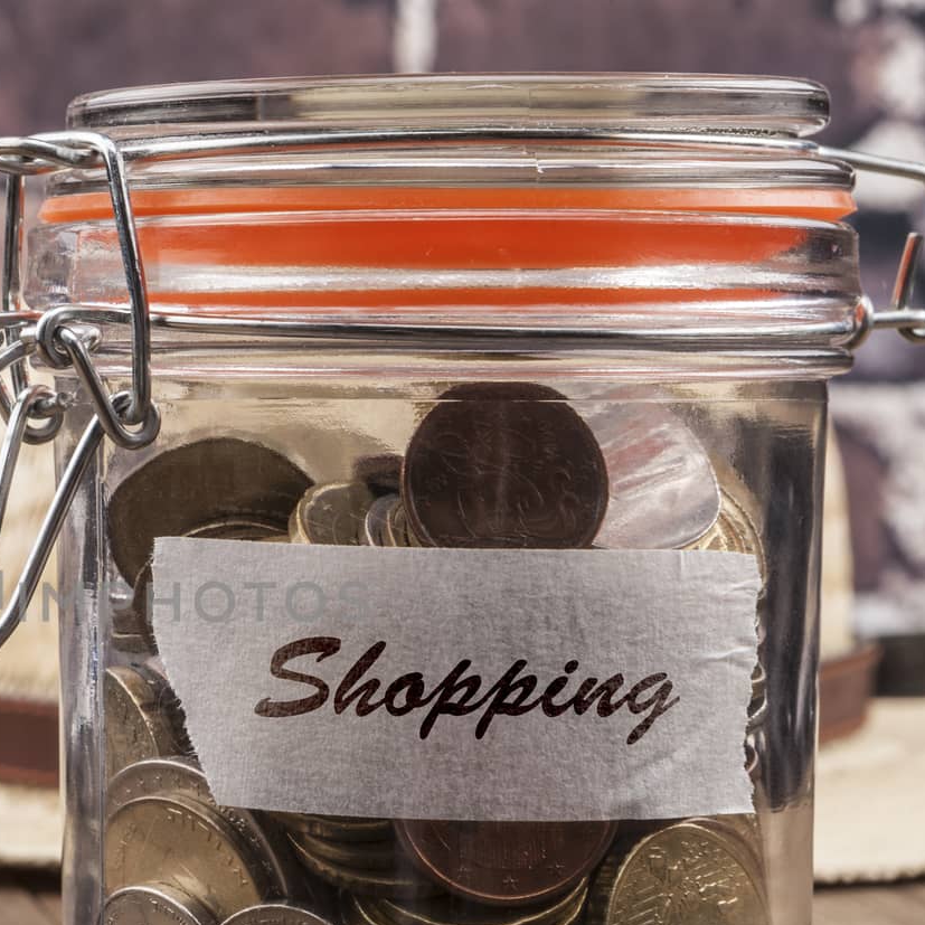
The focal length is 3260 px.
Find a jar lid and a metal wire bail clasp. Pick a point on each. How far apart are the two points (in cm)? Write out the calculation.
Jar lid: pixel (471, 106), depth ≈ 32.1 cm
Metal wire bail clasp: pixel (41, 402), depth ≈ 35.1 cm
Offset across the image ≈ 5.1 cm
Depth offset = 35.1 - 32.1 = 3.0 cm
Straight-line distance = √(offset across the image² + depth offset²) = √(5.1² + 3.0²) = 5.9 cm
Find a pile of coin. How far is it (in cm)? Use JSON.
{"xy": [422, 888], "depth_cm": 31.9}
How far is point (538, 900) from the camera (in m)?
0.318
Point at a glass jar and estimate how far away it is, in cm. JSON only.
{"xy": [433, 584], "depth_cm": 31.4}
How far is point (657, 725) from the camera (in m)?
0.320
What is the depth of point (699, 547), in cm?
32.5
